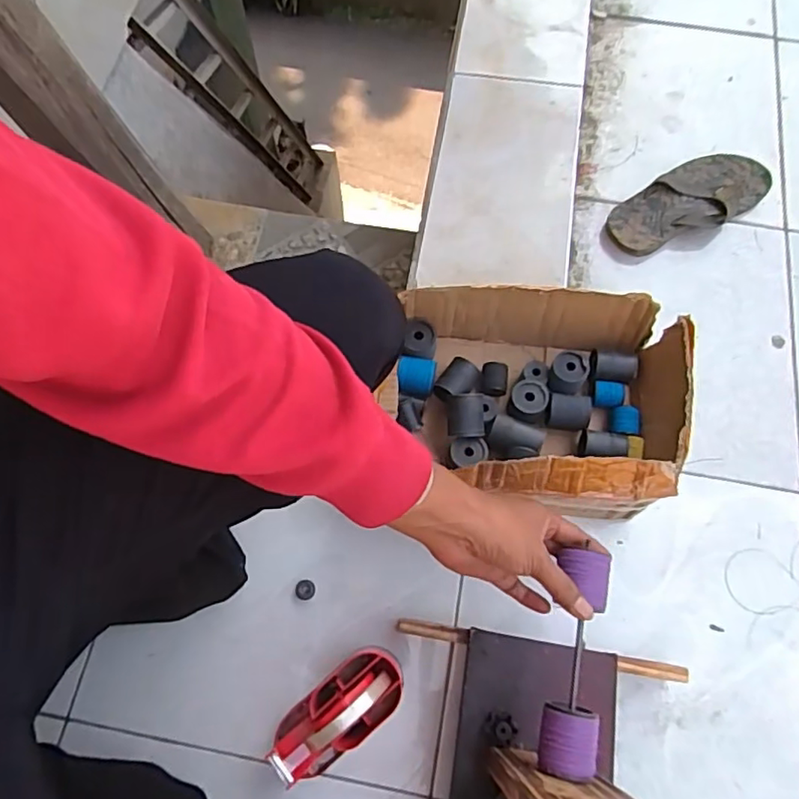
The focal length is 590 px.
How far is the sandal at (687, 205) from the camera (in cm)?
87.4
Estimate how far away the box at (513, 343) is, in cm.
70.0
